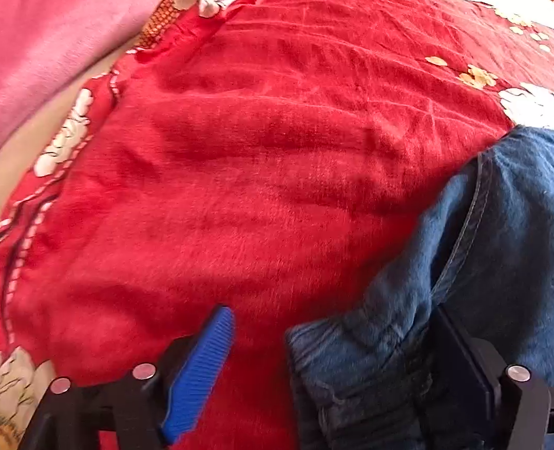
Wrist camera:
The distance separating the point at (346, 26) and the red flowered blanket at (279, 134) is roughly 17.2 centimeters.
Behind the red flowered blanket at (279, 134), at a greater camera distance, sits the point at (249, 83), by 4.1 centimeters.
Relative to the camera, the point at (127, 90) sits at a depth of 20.6 centimeters.
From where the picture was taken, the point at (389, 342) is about 9.5 centimeters away.
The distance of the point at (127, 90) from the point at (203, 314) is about 17.9 centimeters.
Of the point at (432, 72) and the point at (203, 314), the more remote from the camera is the point at (432, 72).
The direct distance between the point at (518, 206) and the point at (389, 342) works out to 7.8 centimeters.
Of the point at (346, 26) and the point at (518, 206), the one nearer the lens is the point at (518, 206).
